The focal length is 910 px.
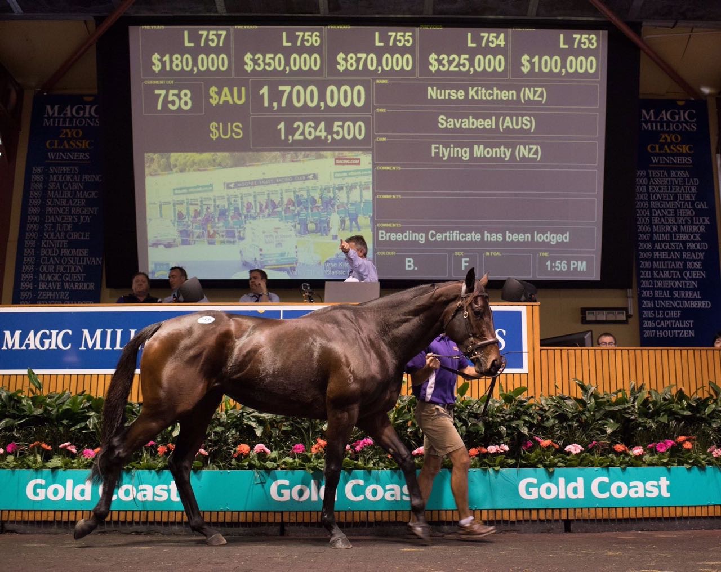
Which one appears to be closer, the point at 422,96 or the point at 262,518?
the point at 262,518

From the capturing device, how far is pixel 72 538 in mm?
6750

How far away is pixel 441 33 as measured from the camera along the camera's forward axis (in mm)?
13047

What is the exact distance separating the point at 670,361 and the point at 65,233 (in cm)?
977

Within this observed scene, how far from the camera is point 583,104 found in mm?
13203

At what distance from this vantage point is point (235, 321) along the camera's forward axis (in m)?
6.47

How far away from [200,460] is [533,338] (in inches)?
125

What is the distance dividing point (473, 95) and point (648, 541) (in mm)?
8106

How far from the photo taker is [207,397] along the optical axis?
6441mm

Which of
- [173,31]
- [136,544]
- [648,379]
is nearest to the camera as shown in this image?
[136,544]

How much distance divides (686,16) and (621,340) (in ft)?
16.3

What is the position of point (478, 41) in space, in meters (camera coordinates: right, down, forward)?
(1.69, -3.51, 13.08)

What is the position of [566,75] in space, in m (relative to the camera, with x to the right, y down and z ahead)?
(2.98, -3.04, 13.17)

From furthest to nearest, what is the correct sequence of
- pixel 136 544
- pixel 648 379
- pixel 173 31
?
pixel 173 31 > pixel 648 379 > pixel 136 544

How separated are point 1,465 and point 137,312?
6.11ft

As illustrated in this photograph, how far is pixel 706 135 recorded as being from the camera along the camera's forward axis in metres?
14.8

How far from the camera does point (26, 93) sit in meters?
15.0

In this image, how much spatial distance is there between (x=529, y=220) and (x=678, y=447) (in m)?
6.07

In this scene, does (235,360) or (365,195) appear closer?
(235,360)

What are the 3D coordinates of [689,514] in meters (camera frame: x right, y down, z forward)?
(2.62, 1.82, 7.24)

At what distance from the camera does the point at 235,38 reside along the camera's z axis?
42.7ft

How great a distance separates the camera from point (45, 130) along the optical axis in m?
14.8

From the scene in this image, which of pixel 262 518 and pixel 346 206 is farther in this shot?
pixel 346 206
